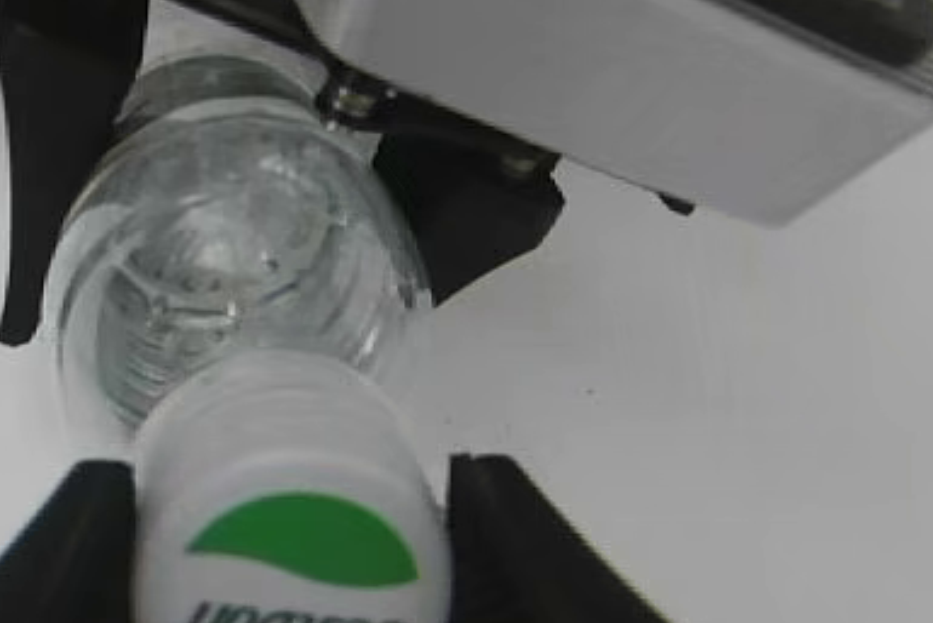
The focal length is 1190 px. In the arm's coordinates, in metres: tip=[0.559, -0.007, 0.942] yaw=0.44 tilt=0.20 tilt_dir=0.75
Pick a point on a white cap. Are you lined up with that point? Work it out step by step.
White cap: pixel (292, 568)
Spot straight below the gripper: (295, 551)
Gap right in the image ≈ -0.003 m
Gap up in the image ≈ 0.006 m
Image right, in the arm's axes = (cos(yaw), sin(yaw)) = (cos(0.44), sin(0.44)) = (0.905, 0.426)
Image up, in the arm's axes = (-sin(yaw), cos(yaw)) = (-0.426, 0.905)
Move = gap right × image right + gap up × image up = -0.003 × (0.905, 0.426) + 0.006 × (-0.426, 0.905) = (-0.005, 0.004) m
Target = tip + move = (0.559, -0.007) + (-0.005, 0.004) = (0.554, -0.003) m
Length of the move = √((-0.005)² + 0.004²) = 0.006 m
Lined up (within 0.02 m)? 0.006 < 0.02, so yes
